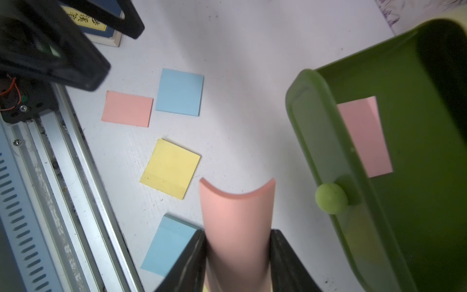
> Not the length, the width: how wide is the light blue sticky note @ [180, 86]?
Just about 77 mm.
